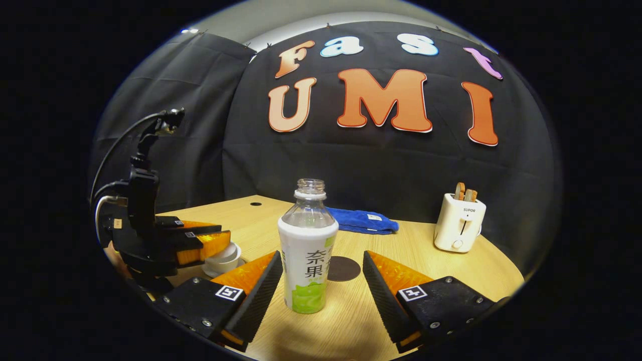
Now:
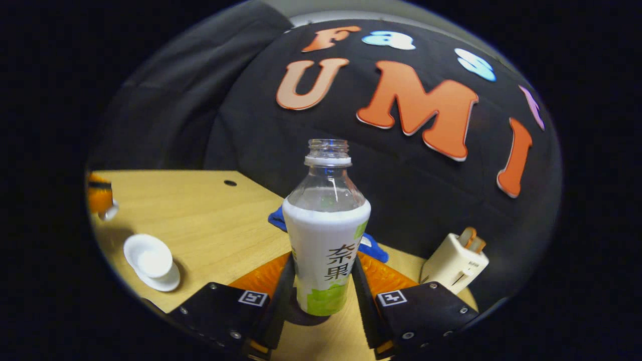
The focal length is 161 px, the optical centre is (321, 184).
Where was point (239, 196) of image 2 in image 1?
[269, 209]
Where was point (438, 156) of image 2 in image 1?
[410, 134]
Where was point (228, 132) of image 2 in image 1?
[237, 164]
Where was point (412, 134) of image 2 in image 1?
[383, 124]
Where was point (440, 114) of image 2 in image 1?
[399, 101]
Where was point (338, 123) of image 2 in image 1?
[326, 133]
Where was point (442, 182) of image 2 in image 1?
[421, 154]
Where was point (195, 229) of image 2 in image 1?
[246, 235]
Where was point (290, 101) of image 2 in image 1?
[282, 125]
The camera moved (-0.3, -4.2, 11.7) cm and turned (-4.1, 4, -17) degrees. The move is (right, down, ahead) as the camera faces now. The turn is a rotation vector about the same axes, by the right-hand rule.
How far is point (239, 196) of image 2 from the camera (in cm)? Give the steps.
Match in image 1: (269, 209)
Lens distortion: too large to triangulate
Depth by eye ≈ 43.4 cm
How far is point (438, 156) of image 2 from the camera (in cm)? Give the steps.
Match in image 1: (410, 134)
Lens distortion: too large to triangulate
Depth by eye ≈ 33.1 cm
